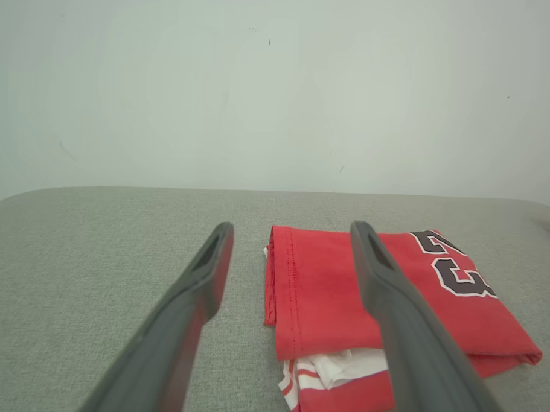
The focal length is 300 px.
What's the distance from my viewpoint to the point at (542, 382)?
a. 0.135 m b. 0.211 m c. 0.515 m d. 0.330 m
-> b
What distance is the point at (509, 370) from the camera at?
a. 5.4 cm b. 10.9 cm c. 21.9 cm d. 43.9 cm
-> c
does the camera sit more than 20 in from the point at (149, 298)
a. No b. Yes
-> a
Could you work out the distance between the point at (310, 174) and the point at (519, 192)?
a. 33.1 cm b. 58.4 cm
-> b
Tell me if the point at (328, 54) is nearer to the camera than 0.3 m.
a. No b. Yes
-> a
